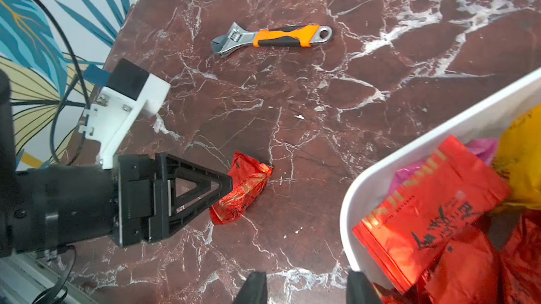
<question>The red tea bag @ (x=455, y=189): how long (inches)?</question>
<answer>4 in.</answer>
